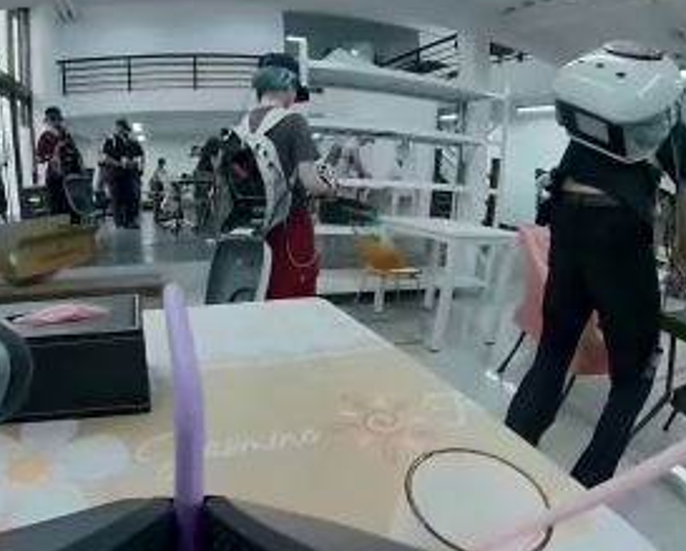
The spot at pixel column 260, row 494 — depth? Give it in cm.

Around 27.1 cm.

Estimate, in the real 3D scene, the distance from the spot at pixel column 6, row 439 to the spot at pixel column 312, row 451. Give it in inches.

Around 12.1 in.

